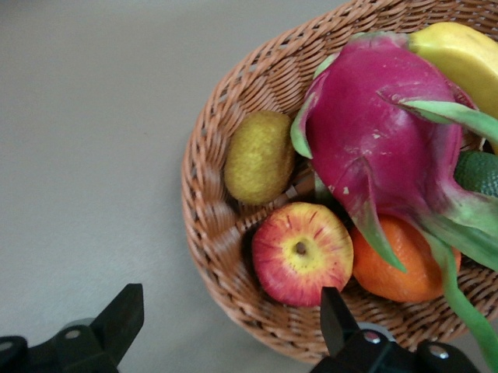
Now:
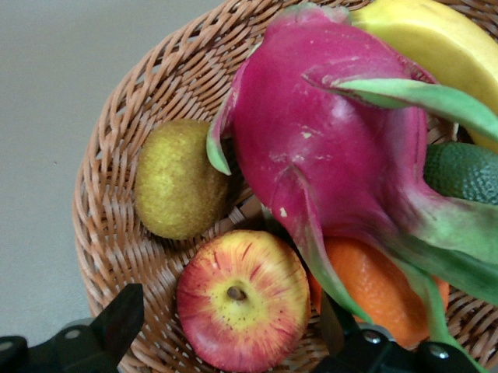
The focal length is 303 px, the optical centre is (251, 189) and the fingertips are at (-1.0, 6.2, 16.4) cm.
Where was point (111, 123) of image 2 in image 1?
[215, 108]
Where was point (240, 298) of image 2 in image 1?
[301, 252]
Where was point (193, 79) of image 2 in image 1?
[275, 79]
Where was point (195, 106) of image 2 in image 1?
[272, 99]
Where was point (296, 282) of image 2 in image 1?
[347, 243]
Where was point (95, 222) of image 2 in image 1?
[199, 183]
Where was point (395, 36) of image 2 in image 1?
[441, 58]
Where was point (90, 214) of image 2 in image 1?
[196, 176]
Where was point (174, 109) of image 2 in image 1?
[257, 101]
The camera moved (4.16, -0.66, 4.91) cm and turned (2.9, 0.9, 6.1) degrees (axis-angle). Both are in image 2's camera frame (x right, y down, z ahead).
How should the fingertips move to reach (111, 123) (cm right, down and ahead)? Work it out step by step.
Same point in image 1: (215, 108)
Lens distortion: small
With the camera's turn undone = (215, 108) rotated by (-2.9, -0.9, -6.1) degrees = (203, 129)
Parallax in x = 203 − 111 = 92 px
Pixels from centre = 203 − 251 = -48 px
Depth = (focal length × move right − pixels from centre × move ahead) ÷ parallax = (303 × 4.16 − (-48) × 4.91) ÷ 92 = (1260.48 − (-235.68)) ÷ 92 = 1496.16 ÷ 92 = 16.3 cm
Right of the camera = (x − centre x) × depth ÷ focal length = (111 − 251) × 16.3 ÷ 303 = -7.5 cm
Down from the camera = (y − centre y) × depth ÷ focal length = (123 − 189) × 16.3 ÷ 303 = -3.6 cm
From the fingertips = (right, down, depth) − fingertips = (-7.5, -3.6, 16.3) − (-1.0, 6.2, 16.4) = (-6.5, -9.8, -0.1) cm
Between the fingers? no
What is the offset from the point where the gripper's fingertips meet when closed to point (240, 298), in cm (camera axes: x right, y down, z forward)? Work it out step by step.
Same point in image 1: (301, 252)
Lens distortion: small
With the camera's turn undone = (301, 252) rotated by (-2.9, -0.9, -6.1) degrees = (304, 262)
Parallax in x = 304 − 240 = 64 px
Pixels from centre = 304 − 251 = 53 px
Depth = (focal length × move right − pixels from centre × move ahead) ÷ parallax = (303 × 4.16 − 53 × 4.91) ÷ 64 = (1260.48 − 260.23) ÷ 64 = 1000.25 ÷ 64 = 15.6 cm
Right of the camera = (x − centre x) × depth ÷ focal length = (240 − 251) × 15.6 ÷ 303 = -0.6 cm
Down from the camera = (y − centre y) × depth ÷ focal length = (298 − 189) × 15.6 ÷ 303 = 5.6 cm
From the fingertips = (right, down, depth) − fingertips = (-0.6, 5.6, 15.6) − (-1.0, 6.2, 16.4) = (0.4, -0.6, -0.8) cm
Between the fingers? yes
